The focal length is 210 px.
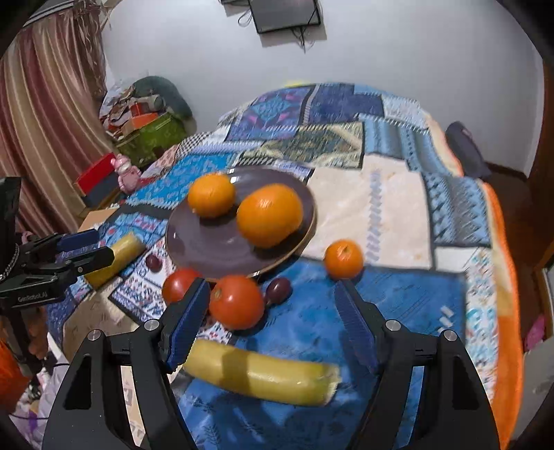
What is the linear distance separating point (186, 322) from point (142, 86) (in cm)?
189.8

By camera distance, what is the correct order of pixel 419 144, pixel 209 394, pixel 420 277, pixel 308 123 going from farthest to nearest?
pixel 308 123 > pixel 419 144 > pixel 420 277 > pixel 209 394

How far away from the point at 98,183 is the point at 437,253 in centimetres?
126.2

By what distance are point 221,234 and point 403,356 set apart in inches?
9.41

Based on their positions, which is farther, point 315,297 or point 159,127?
point 159,127

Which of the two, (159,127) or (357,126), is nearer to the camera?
(357,126)

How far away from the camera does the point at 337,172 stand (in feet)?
0.97

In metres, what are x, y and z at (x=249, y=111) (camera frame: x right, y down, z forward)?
(-0.064, -0.354, 0.572)

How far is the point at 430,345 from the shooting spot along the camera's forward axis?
0.190 feet

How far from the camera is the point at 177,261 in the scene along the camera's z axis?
229 mm

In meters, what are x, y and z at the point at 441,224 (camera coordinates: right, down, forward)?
(0.185, -0.006, 0.178)

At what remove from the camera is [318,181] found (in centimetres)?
30.0

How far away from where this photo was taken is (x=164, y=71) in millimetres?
1217

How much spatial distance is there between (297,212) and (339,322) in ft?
0.35

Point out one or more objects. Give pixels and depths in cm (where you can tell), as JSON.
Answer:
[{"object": "dark purple plate", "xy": [211, 245], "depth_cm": 25.1}, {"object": "striped curtain", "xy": [45, 103]}]

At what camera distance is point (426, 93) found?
893 mm

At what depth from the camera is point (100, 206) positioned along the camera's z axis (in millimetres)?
841

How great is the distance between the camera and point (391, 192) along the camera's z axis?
8.92 inches
